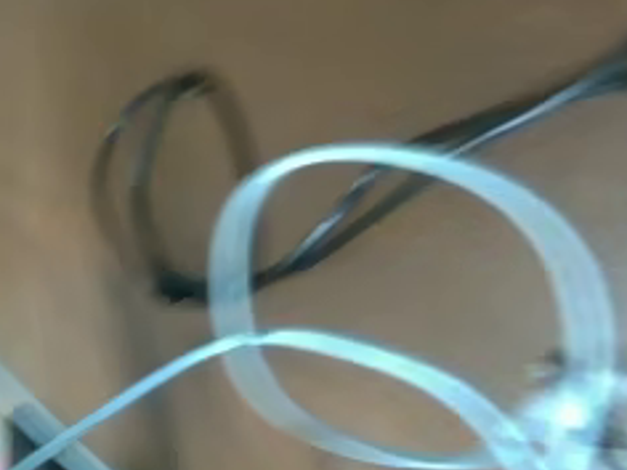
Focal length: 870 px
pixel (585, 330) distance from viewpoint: 29.2 centimetres.
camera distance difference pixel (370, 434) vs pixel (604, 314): 9.2 centimetres.
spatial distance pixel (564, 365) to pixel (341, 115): 13.5 centimetres.
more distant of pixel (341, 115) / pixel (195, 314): Pixel (195, 314).
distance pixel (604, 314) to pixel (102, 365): 38.2 centimetres.
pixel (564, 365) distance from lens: 30.0 centimetres.
